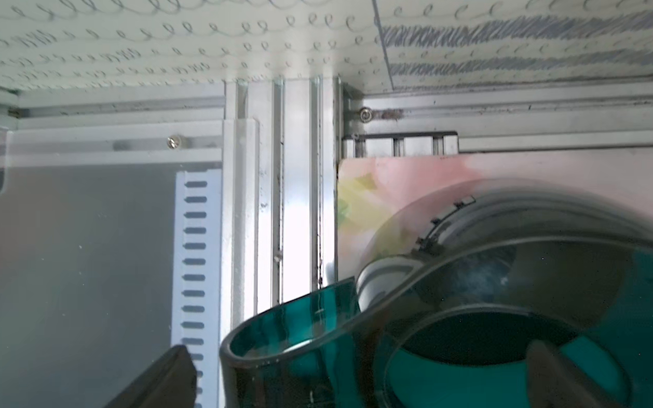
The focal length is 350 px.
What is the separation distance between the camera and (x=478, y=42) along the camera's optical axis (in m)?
0.181

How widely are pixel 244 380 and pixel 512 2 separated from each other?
171 mm

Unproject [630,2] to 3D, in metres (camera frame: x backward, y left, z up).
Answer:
(-0.134, -0.135, 0.083)

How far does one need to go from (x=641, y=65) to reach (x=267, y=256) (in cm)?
28.9

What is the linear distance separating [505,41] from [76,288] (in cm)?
35.9

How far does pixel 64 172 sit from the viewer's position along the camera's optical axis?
315mm

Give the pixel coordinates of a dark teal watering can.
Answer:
(570, 294)

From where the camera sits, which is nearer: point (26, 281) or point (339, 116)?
point (339, 116)

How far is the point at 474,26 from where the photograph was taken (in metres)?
0.162

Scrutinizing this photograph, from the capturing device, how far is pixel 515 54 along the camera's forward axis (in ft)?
0.639

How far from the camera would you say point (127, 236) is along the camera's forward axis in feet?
0.985

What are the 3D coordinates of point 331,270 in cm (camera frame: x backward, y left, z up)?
(-25.8, -0.5, -4.4)

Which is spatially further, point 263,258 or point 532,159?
point 263,258

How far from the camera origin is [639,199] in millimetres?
207

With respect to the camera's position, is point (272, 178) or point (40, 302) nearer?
point (272, 178)

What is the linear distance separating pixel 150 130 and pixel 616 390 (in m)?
0.316

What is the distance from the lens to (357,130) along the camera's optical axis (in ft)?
0.889

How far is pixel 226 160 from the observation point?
0.277 metres
